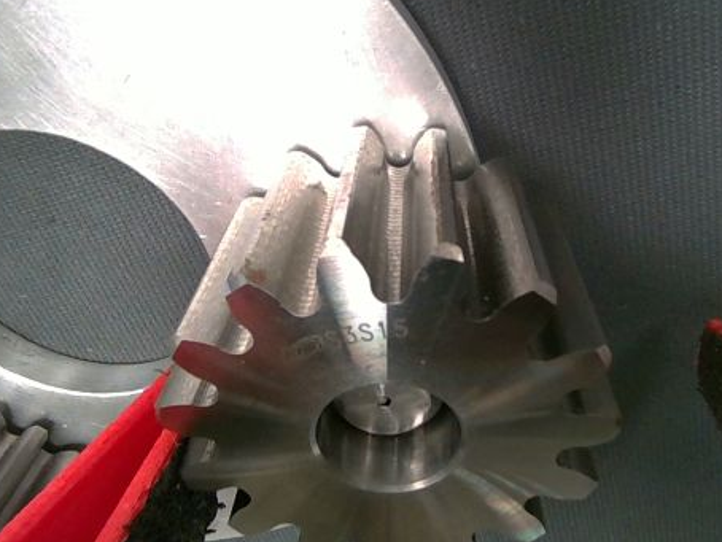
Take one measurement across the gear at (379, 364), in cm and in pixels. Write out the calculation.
Physical size ≈ 4.8 cm
Edge pixels: (185, 470), (548, 273)
Size in pixels = sqrt((548 - 185)^2 + (470 - 273)^2) = 413 px
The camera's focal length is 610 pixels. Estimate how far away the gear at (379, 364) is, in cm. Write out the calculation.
Distance = focal length * physical size / size in pixels = 610 * 4.8 / 413 = 7.1 cm
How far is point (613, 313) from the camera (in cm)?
10.3
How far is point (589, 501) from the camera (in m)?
0.126
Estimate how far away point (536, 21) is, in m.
0.080
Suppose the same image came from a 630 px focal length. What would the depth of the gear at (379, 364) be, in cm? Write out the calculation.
Distance = focal length * physical size / size in pixels = 630 * 4.8 / 413 = 7.3 cm
